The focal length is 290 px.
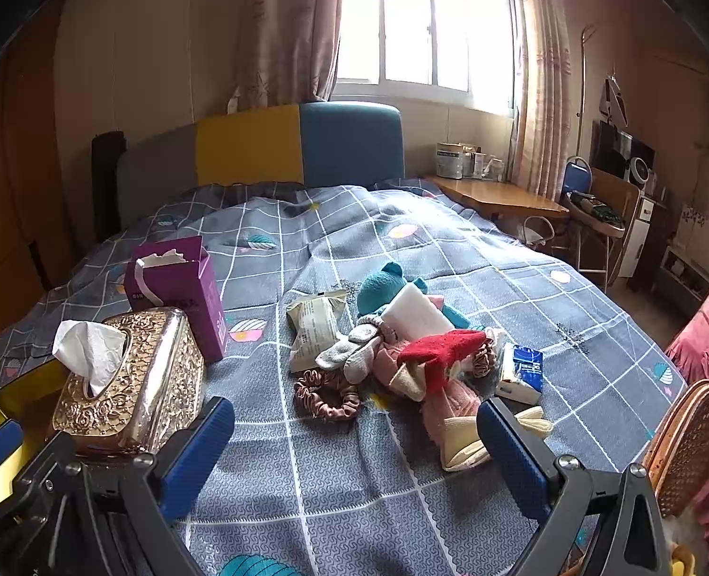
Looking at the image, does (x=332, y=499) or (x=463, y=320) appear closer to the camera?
(x=332, y=499)

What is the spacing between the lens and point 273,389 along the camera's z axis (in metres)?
0.291

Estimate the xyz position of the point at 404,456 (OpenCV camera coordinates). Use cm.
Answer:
(4.5, 15.1, 22.8)

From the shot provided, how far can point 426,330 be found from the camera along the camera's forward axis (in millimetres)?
318

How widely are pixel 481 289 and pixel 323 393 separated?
331 mm

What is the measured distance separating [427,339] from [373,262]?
0.288 m

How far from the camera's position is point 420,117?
1222 millimetres

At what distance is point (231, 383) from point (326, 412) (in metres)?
0.118

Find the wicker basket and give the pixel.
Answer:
(693, 437)

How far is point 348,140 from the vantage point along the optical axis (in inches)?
37.36

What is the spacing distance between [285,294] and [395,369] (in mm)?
212

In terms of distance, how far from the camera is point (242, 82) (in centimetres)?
91.2

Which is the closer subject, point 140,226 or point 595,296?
point 595,296

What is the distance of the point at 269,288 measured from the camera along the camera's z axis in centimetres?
46.9

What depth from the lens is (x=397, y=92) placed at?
46.17 inches

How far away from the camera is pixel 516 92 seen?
1174 millimetres

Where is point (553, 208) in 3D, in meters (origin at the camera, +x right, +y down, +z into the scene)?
(0.839, -0.358, 0.990)

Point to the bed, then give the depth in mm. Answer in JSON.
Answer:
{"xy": [357, 456], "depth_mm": 229}

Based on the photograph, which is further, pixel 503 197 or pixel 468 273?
pixel 503 197
